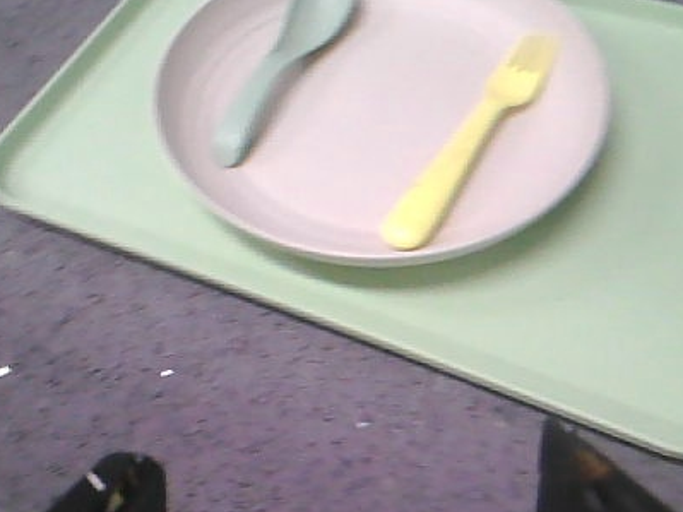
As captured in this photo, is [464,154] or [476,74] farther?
[476,74]

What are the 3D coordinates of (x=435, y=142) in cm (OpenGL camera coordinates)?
(4.7, 5.7, -42.3)

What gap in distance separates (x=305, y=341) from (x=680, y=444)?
154mm

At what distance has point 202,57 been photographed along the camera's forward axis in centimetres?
46.9

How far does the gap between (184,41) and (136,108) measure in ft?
0.15

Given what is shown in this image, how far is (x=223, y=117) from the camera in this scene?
1.462 ft

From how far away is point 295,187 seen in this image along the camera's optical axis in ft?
1.36

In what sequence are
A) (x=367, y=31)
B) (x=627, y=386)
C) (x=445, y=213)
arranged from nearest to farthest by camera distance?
(x=627, y=386) → (x=445, y=213) → (x=367, y=31)

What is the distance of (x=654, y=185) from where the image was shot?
39.4 centimetres

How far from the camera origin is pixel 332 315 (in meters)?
0.36

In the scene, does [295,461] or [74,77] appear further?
[74,77]

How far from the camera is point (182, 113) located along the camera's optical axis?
44.1 cm

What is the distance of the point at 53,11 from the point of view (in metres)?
0.52

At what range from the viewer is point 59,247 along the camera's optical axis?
0.41 m

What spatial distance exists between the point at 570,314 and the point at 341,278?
0.10 metres

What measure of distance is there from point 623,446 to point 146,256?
0.22 meters

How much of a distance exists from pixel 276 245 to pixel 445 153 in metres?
0.10

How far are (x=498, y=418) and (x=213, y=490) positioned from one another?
11.7 cm

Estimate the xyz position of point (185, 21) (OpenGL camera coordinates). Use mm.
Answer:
(-84, 126, -458)

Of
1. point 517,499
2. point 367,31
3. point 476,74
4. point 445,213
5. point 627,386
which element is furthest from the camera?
point 367,31

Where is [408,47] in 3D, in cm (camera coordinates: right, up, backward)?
(3.7, 11.5, -46.7)

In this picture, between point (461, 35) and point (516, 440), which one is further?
point (461, 35)

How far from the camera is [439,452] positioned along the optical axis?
1.079 ft
